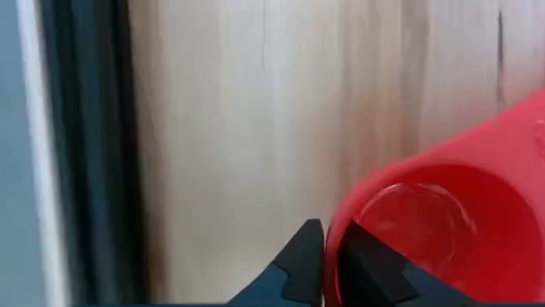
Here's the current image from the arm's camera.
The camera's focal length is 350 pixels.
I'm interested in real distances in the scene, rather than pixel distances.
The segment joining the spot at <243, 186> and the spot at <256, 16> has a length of 0.063 metres.
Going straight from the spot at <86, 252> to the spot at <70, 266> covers 0.011 metres.
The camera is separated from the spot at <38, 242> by 0.160 metres.
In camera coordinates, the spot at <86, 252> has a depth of 0.144 metres.
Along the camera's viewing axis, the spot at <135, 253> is 0.144 metres out.
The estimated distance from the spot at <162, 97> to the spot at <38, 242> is 0.088 metres.
